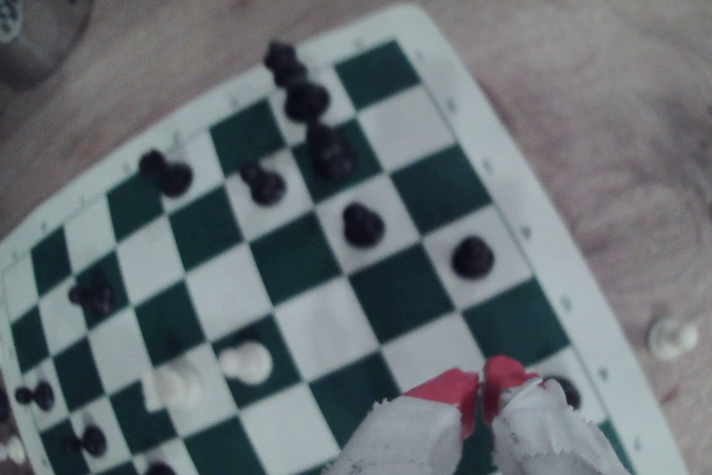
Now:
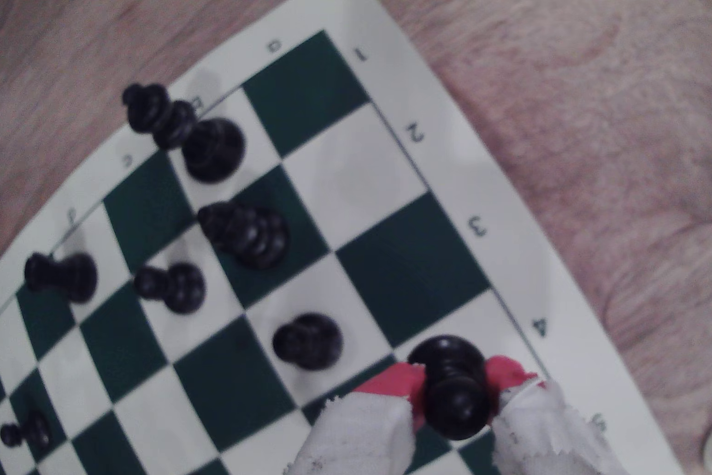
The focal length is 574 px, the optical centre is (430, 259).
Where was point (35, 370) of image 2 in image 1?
[112, 250]
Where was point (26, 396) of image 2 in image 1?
[95, 272]
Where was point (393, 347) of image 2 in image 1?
[422, 235]
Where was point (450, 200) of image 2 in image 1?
[471, 148]
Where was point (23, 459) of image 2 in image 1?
[69, 332]
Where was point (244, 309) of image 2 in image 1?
[315, 205]
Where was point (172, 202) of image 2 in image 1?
[267, 132]
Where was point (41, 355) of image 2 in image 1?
[121, 240]
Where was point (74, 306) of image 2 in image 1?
[165, 200]
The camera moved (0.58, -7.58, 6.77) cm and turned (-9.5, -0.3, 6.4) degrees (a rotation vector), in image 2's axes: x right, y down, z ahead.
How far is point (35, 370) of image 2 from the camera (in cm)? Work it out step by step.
Match in image 1: (112, 250)
Lens distortion: too large to triangulate
Depth by eye ≈ 18.5 cm
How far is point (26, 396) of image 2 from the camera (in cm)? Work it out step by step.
Match in image 1: (95, 272)
Lens distortion: too large to triangulate
Depth by eye ≈ 18.4 cm
